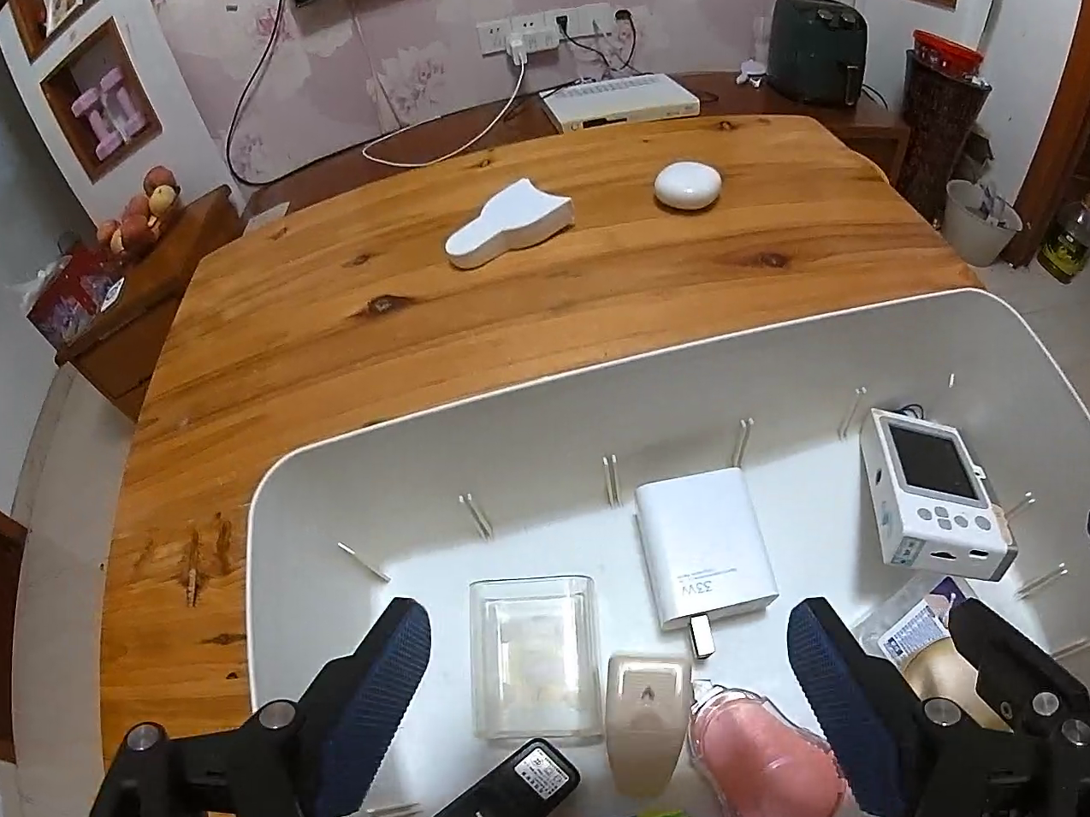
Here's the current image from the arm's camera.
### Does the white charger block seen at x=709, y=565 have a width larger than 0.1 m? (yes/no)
no

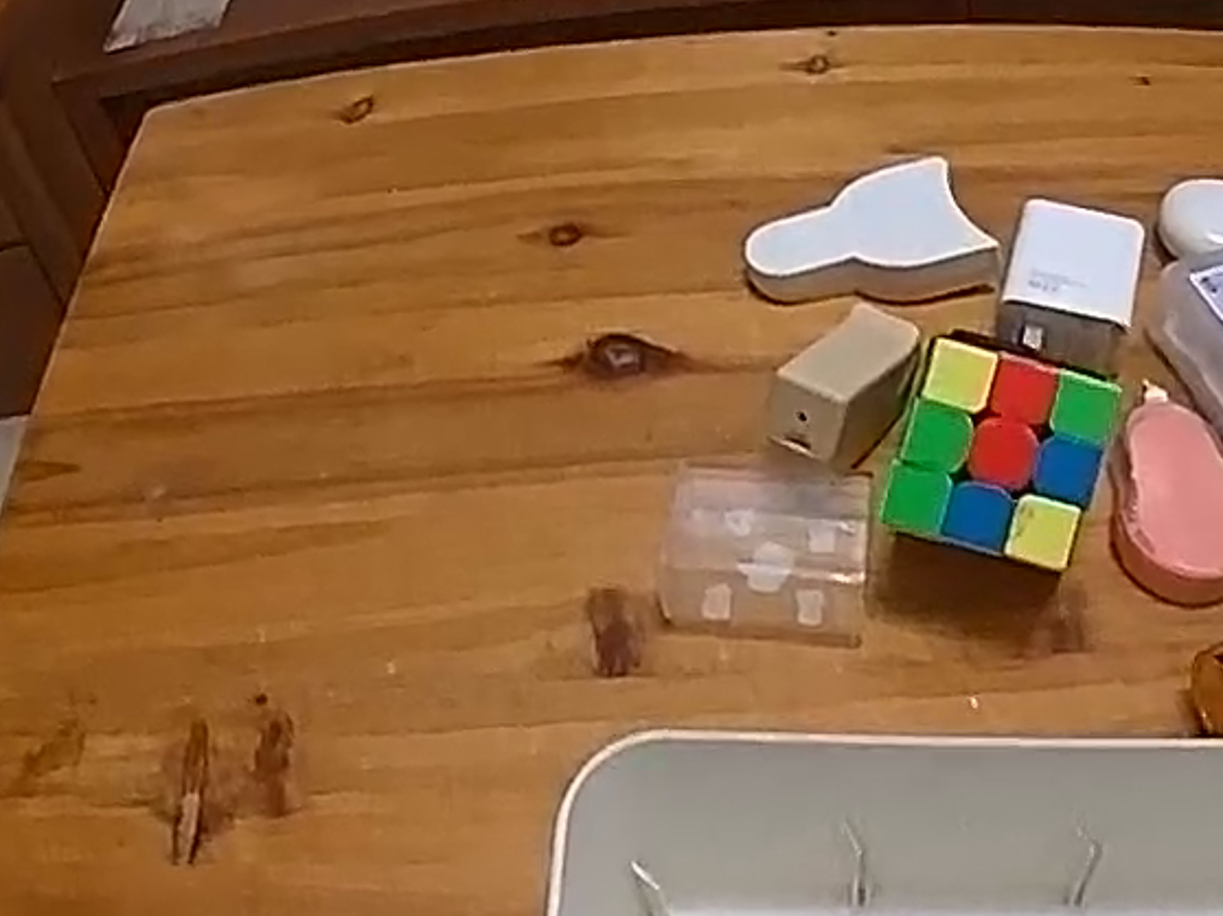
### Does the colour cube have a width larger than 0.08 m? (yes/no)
no

